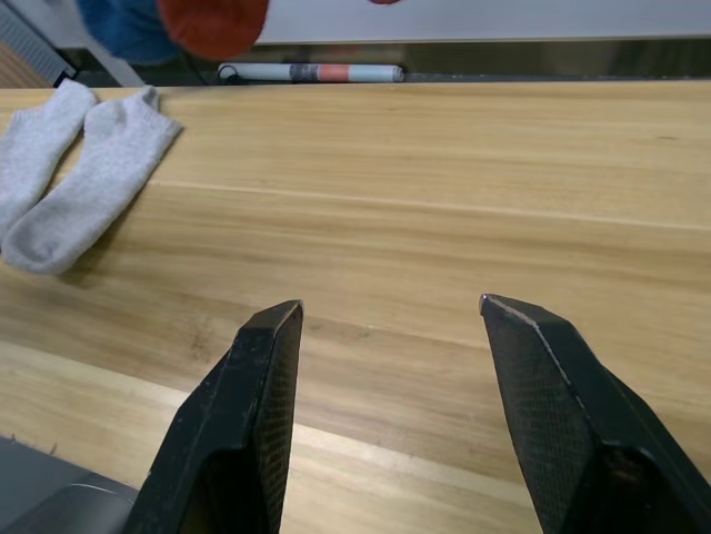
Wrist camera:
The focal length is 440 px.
Prompt: Range to point [178, 92], in cm?
Response: 39.6

Prompt: Say how far point [178, 92] is from point [432, 367]. (in cm)
Response: 33.9

Prompt: Assess if point [1, 407] is at a larger distance from the camera than point [354, 330].
Response: yes

Prompt: Are the camera and point [432, 367] separated by more than 10 cm?
Response: yes

Prompt: I need the actual distance from point [49, 327] to point [593, 114], not the on-screen one. (in cm)
Response: 39.6

Prompt: Who's closer to the camera, point [593, 114] or point [118, 158]?
Response: point [593, 114]

Prompt: Measure how far point [354, 330] and point [1, 407] are from each other. (in cm)
Response: 24.6

Prompt: Give the depth of point [49, 327] relative to the camera. (in cm)
Response: 30.7

